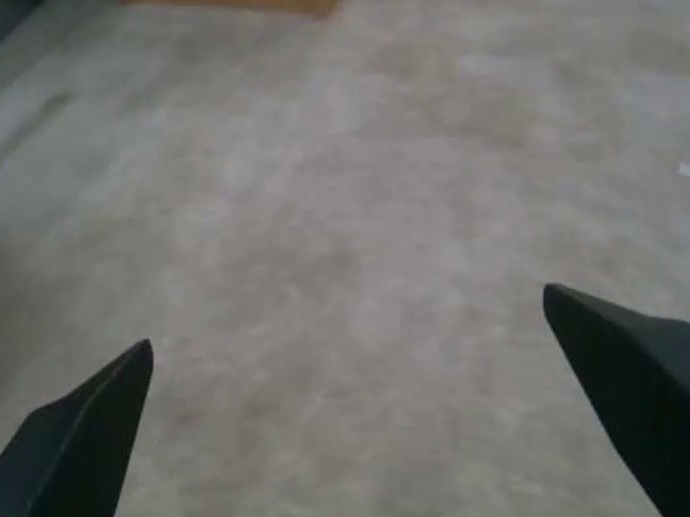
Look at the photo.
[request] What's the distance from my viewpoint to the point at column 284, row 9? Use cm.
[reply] ~66.3 cm
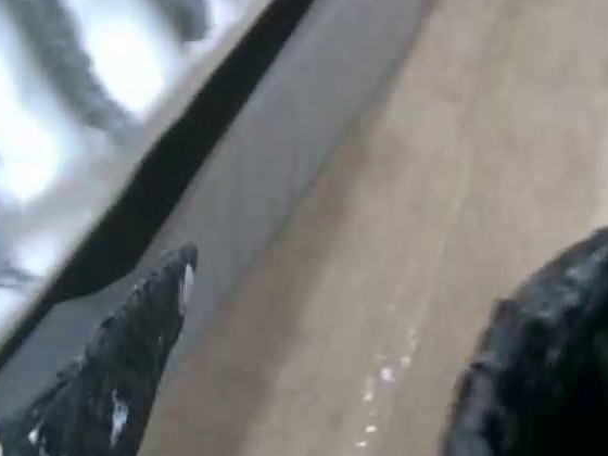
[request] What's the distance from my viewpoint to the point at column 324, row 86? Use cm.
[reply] ~65.0 cm
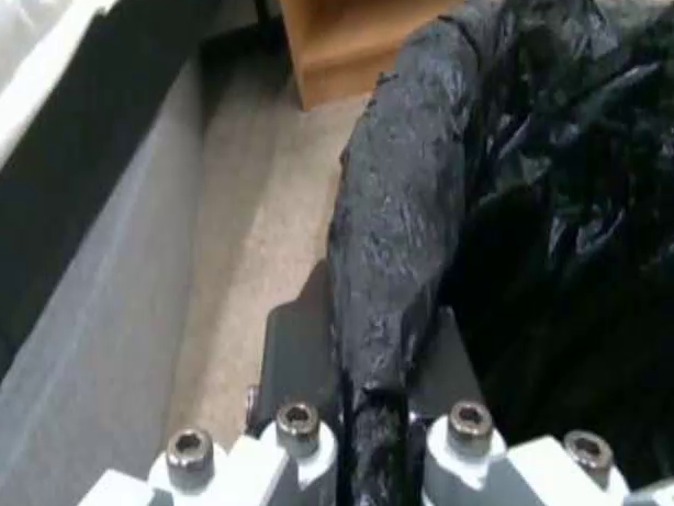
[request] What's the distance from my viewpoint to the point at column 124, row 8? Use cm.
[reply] ~59.7 cm
